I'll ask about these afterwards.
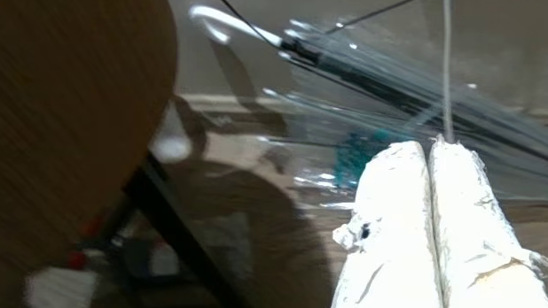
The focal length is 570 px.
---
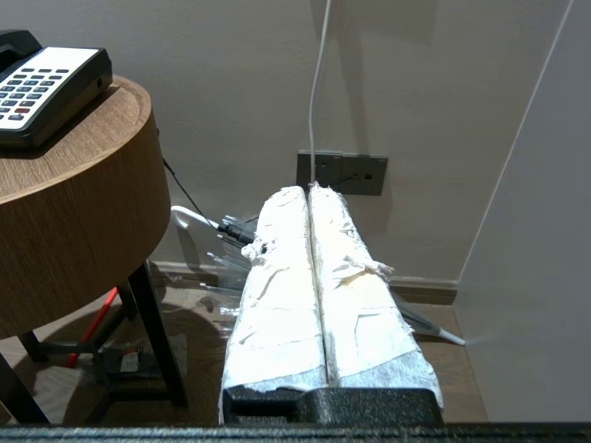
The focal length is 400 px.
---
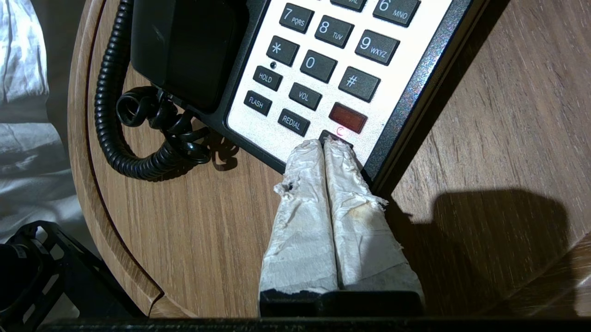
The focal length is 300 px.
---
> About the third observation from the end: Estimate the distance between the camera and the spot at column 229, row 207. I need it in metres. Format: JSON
{"estimate_m": 0.882}
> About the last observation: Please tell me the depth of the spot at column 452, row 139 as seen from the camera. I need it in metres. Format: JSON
{"estimate_m": 0.134}
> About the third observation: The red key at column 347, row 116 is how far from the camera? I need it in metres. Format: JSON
{"estimate_m": 0.118}
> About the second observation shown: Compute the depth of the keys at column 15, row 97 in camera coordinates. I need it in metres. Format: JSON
{"estimate_m": 0.414}
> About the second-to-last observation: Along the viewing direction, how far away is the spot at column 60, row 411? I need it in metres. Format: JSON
{"estimate_m": 0.766}
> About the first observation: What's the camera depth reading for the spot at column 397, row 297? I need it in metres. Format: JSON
{"estimate_m": 0.076}
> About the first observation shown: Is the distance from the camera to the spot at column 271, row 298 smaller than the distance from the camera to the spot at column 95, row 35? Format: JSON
{"estimate": false}
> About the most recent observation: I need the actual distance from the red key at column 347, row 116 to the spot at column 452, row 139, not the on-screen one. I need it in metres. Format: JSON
{"estimate_m": 0.053}
